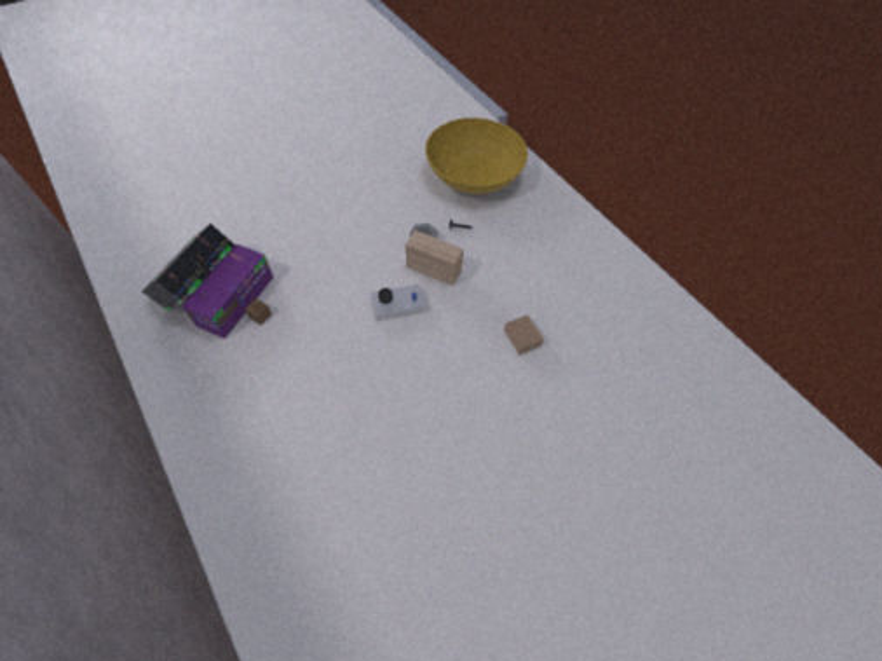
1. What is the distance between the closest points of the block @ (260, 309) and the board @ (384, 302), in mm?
137 mm
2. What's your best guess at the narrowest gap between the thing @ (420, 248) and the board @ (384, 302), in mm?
29 mm
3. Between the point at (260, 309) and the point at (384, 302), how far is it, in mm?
164 mm
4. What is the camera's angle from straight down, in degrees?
32°
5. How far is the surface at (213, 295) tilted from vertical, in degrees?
90°
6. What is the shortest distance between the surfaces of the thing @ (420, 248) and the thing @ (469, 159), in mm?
116 mm
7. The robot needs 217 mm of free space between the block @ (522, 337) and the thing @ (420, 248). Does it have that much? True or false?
false
